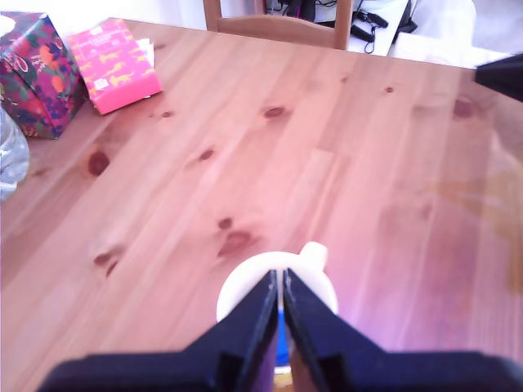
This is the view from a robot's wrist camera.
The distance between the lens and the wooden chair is 0.808 m.
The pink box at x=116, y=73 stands 0.037 m high.
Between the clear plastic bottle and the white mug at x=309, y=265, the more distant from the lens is the clear plastic bottle.
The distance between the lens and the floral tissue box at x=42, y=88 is 0.461 m.
